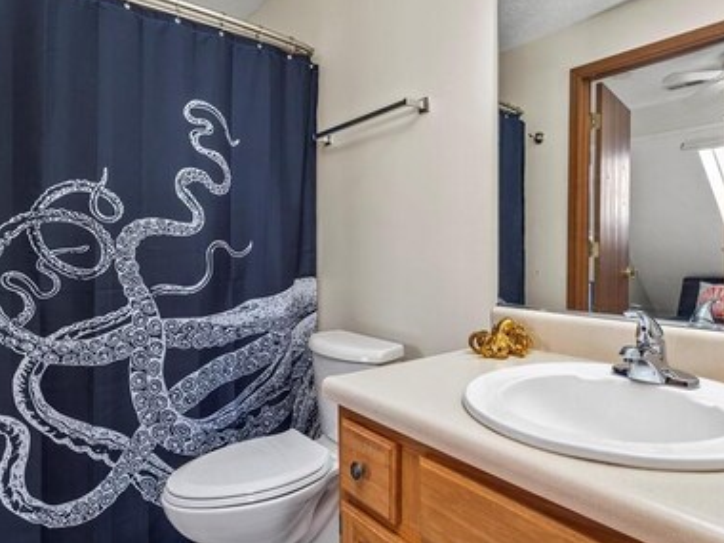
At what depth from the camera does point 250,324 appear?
1.85m

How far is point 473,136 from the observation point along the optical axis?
1.34 metres

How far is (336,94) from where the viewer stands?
1.91m

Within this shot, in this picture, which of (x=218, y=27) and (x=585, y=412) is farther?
(x=218, y=27)

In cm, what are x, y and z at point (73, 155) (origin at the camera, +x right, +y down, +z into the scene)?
(-87, -35, 151)

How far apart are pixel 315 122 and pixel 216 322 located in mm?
904

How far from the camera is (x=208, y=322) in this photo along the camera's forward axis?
1754mm

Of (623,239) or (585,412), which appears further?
(623,239)

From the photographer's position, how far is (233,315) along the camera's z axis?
1808 millimetres

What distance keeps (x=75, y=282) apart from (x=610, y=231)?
1522 millimetres

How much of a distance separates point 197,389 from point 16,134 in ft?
3.15

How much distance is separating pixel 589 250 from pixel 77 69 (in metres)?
1.57

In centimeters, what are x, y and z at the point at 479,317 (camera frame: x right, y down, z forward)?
(33, 13, 134)

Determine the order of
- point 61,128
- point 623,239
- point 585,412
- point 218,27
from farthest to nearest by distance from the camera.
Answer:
point 218,27 → point 61,128 → point 623,239 → point 585,412

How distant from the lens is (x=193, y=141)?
171cm

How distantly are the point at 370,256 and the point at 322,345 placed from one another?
36 cm

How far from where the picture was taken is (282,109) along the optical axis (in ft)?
6.30

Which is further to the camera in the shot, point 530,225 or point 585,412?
point 530,225

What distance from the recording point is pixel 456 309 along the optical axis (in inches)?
55.5

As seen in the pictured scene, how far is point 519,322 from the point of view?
1209 mm

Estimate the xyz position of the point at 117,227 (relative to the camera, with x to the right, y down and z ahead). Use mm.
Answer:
(-768, -141, 1582)

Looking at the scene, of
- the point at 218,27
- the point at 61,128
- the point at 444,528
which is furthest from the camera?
the point at 218,27

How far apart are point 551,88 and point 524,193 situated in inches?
10.6
